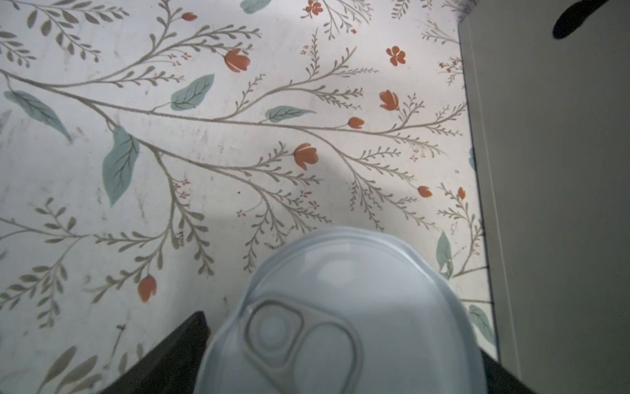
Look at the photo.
| viewer distance to the point at (189,206) | 12cm |
| dist the point at (145,340) to the point at (459,323) | 13cm |
| the point at (146,299) depth estimate | 10cm |
| the point at (459,323) z-depth | 6cm |
| farther object (the point at (235,281) | the point at (454,264)) | the point at (454,264) |
| the point at (145,340) camera distance | 10cm |
| the point at (189,206) / the point at (235,281) distance | 4cm |
